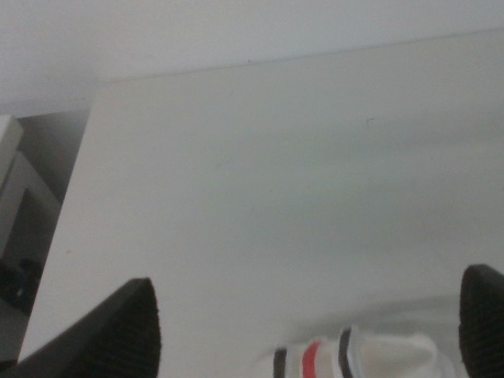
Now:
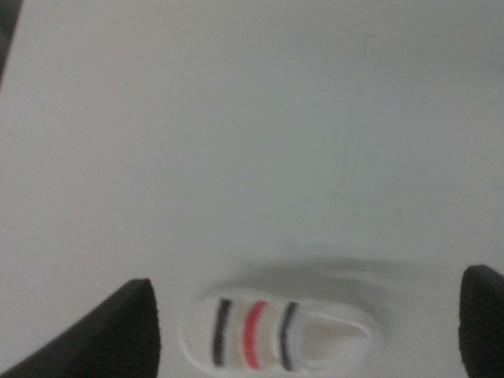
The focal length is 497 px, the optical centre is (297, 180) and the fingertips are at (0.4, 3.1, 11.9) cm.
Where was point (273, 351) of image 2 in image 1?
out of view
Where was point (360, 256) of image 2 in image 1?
[409, 295]
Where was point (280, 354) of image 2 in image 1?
[343, 377]
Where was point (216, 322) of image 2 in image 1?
[275, 373]
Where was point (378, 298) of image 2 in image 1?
[437, 333]
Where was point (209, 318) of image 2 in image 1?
[268, 372]
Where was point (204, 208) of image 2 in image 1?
[249, 280]
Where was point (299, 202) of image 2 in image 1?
[337, 259]
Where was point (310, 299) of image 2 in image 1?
[365, 330]
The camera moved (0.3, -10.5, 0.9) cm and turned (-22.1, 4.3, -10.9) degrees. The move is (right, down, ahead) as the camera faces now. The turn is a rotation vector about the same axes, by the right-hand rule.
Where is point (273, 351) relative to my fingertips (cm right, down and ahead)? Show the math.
Same point in image 1: out of view, so can't triangulate
Estimated depth ≈ 30.7 cm
Right of the camera = (x - centre x) · depth / focal length = (273 - 297) · 30.7 / 497 = -1.5 cm
Down from the camera = (y - centre y) · depth / focal length = (351 - 180) · 30.7 / 497 = 10.6 cm
From the fingertips = (right, down, depth) - fingertips = (-1.5, 10.6, 30.7) - (0.4, 3.1, 11.9) = (-1.9, 7.5, 18.8) cm
Between the fingers? no
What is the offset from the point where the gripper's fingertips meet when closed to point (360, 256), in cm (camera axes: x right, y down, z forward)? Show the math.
Same point in image 1: (409, 295)
Lens distortion: small
Corrected for the turn = (409, 295) rotated by (22.1, -4.3, 10.9) degrees = (363, 117)
Parallax in y = 117 - 256 = -139 px
Pixels from centre = 117 - 180 = -63 px
Depth = (focal length · move down - pixels from centre · move ahead) / parallax = (497 · (-10.5) - (-63) · 0.9) / (-139) = (-5218.5 - (-56.7)) / (-139) = -5161.8 / (-139) = 37.1 cm
Right of the camera = (x - centre x) · depth / focal length = (360 - 297) · 37.1 / 497 = 4.7 cm
Down from the camera = (y - centre y) · depth / focal length = (256 - 180) · 37.1 / 497 = 5.7 cm
From the fingertips = (right, down, depth) - fingertips = (4.7, 5.7, 37.1) - (0.4, 3.1, 11.9) = (4.3, 2.6, 25.2) cm
Between the fingers? no
